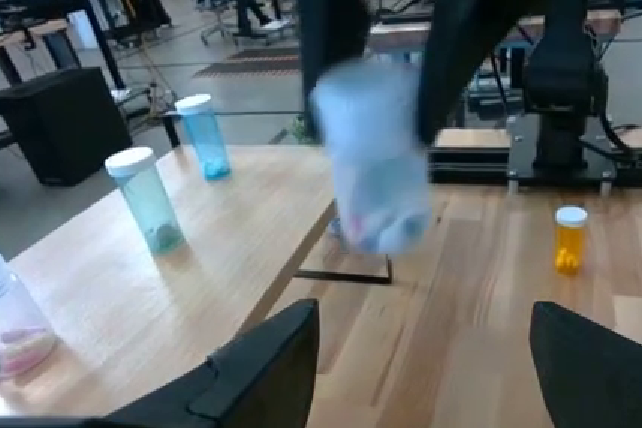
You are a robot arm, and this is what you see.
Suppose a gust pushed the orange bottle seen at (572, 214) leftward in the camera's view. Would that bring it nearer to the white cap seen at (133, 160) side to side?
Yes
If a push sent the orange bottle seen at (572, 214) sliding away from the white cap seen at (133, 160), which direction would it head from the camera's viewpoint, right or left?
Right
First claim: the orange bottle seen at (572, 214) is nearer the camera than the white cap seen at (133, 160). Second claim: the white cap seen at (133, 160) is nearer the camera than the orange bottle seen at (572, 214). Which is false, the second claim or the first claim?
The first claim
